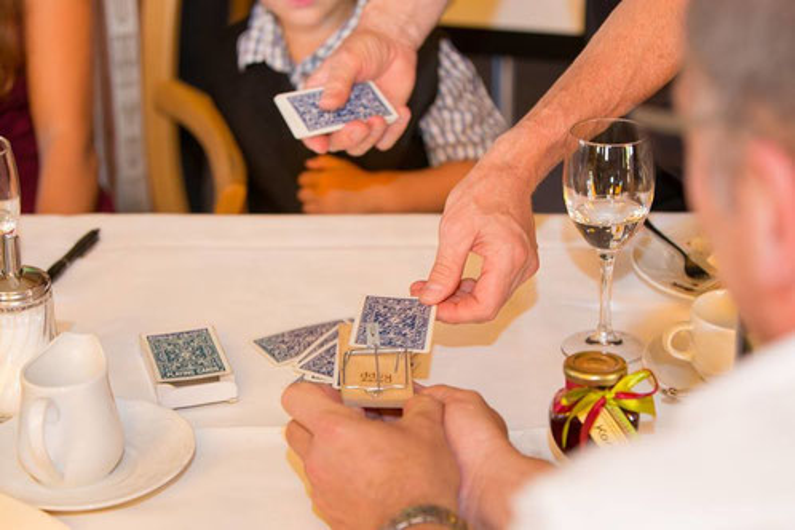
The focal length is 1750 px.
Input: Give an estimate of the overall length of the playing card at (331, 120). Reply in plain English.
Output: Around 3.8 inches, longest side.
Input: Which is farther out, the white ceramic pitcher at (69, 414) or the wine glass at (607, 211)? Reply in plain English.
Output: The wine glass sits farther back.
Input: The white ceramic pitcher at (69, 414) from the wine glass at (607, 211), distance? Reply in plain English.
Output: Best guess: 15.9 inches.
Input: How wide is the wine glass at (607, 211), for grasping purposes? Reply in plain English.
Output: The wine glass at (607, 211): about 2.3 inches.
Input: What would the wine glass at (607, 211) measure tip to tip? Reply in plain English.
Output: Around 6.3 inches, longest side.
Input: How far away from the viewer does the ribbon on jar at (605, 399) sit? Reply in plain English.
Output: 41.8 inches or so.
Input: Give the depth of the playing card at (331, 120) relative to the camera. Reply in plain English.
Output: About 59.8 inches from the camera.
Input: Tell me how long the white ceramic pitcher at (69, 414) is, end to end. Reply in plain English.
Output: About 3.6 inches.
